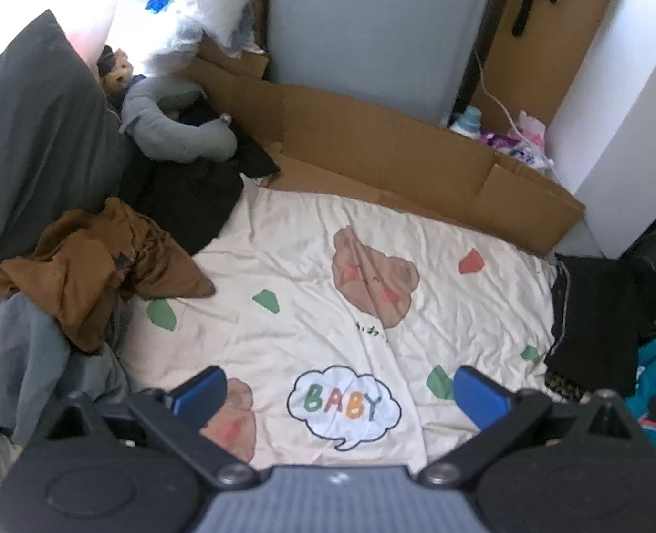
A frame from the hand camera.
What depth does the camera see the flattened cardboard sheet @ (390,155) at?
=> Roughly 76.1 cm.
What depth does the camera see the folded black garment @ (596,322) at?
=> Roughly 58.4 cm.
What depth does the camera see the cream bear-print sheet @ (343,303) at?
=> Roughly 63.9 cm.
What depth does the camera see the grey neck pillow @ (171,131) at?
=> Roughly 58.6 cm.
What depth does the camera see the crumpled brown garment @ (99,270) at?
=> Roughly 43.9 cm.
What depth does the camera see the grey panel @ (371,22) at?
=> Roughly 55.8 cm.
